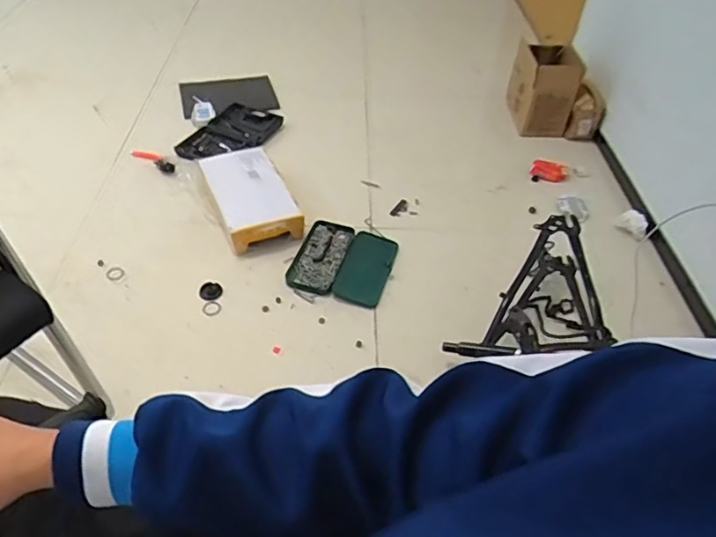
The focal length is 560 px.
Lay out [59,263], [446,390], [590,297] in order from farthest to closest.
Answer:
[59,263] > [590,297] > [446,390]

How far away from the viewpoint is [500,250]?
1.438 meters

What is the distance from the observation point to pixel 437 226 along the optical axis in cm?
158.6

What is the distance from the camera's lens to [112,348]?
1225 mm

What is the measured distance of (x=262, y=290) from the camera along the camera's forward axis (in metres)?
1.396

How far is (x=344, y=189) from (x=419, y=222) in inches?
11.60

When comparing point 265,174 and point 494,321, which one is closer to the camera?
point 494,321

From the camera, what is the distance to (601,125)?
1.903m

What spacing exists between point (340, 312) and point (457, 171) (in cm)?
68.2

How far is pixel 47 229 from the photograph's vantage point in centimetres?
158.9

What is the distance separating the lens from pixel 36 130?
1697mm

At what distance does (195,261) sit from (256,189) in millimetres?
281

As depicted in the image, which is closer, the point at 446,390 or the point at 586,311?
the point at 446,390

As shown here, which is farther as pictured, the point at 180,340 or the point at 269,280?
the point at 269,280

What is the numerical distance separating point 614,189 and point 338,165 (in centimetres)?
85.4

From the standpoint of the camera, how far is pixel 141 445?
0.369 m

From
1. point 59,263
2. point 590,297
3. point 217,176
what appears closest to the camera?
point 590,297

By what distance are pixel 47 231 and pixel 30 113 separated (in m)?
0.424

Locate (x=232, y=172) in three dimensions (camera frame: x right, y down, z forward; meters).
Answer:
(-0.353, -0.272, 1.577)

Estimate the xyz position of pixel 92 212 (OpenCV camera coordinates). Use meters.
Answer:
(-0.763, -0.161, 1.601)

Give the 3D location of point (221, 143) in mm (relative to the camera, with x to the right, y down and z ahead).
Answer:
(-445, -405, 1820)

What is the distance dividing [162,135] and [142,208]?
38.8 centimetres

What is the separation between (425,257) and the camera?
4.888 feet
